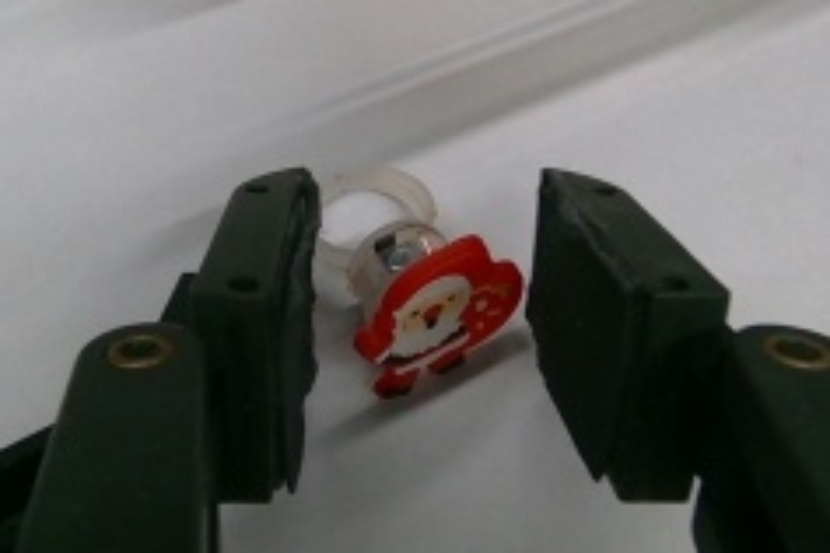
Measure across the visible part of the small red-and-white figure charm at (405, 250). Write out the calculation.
True size: about 3.2 cm
Edges: (367, 173), (461, 361)
Size in the image = sqrt((461 - 367)^2 + (361 - 173)^2) = 210 px
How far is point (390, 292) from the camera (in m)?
0.092
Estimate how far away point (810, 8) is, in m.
0.144
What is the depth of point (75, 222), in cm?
11.3
